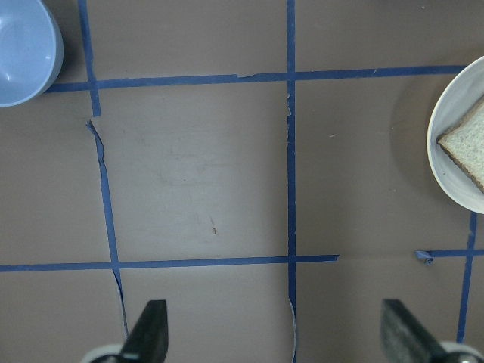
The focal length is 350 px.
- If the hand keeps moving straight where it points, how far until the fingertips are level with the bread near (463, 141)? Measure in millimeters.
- Approximately 272 mm.
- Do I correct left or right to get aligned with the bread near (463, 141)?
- Right.
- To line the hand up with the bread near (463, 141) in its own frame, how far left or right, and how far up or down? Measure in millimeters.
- 248 mm to the right and 77 mm up.
